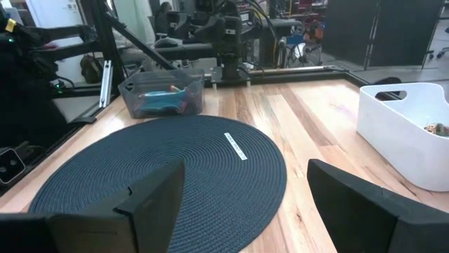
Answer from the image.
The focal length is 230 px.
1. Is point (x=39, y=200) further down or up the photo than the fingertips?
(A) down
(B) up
A
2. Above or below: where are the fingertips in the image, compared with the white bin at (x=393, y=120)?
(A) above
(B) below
B
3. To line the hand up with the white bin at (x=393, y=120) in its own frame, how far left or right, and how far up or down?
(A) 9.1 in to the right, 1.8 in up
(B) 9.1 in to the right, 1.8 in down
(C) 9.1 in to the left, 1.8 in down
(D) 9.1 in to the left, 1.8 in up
B
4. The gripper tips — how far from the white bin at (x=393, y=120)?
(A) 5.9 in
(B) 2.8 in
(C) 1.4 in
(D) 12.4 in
D
